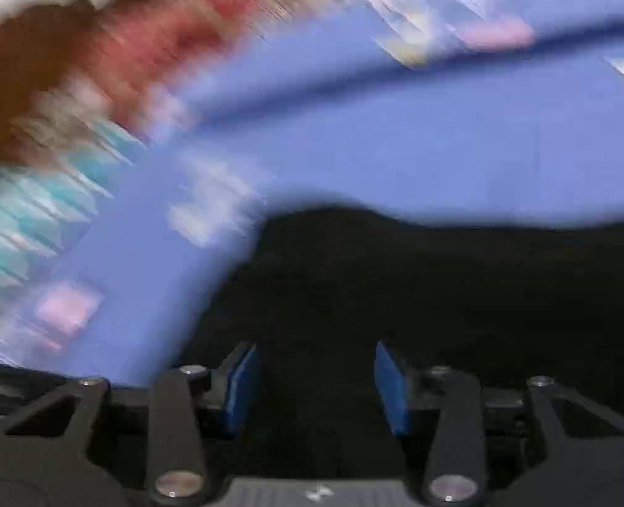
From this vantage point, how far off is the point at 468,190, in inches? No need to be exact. About 14 inches.
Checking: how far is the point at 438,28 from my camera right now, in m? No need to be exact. I'd estimate 0.53 metres.
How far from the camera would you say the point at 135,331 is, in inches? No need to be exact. Around 17 inches.
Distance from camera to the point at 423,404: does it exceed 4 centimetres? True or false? true
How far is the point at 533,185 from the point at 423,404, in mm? approx 282 millimetres
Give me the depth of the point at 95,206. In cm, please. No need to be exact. It's about 84 centimetres away.
